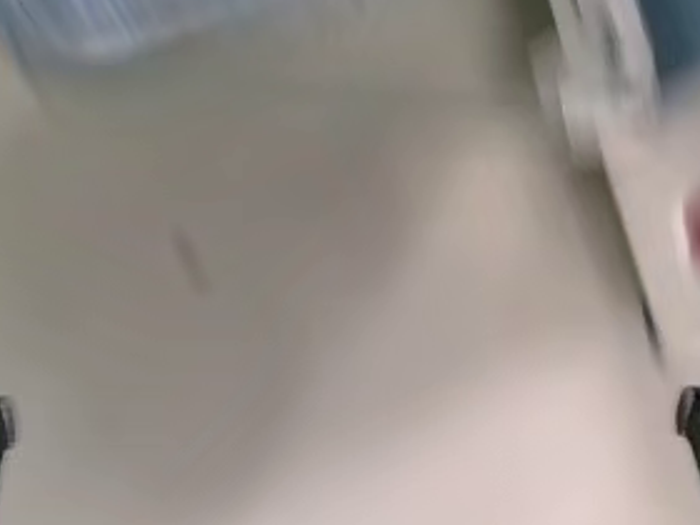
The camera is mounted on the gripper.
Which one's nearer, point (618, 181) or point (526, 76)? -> Pretty sure it's point (618, 181).
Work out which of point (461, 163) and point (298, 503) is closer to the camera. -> Point (298, 503) is closest.
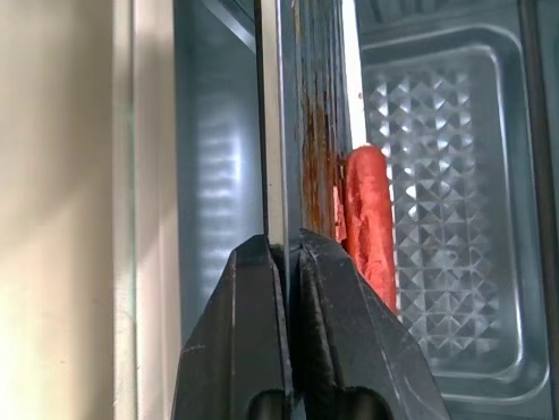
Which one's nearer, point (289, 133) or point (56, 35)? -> Pretty sure it's point (289, 133).
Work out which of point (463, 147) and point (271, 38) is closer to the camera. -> Point (271, 38) is closest.
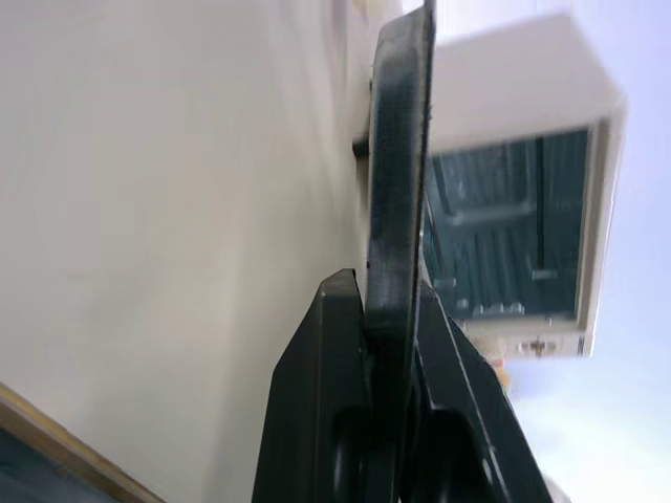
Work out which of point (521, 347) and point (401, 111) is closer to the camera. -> Point (401, 111) is closest.
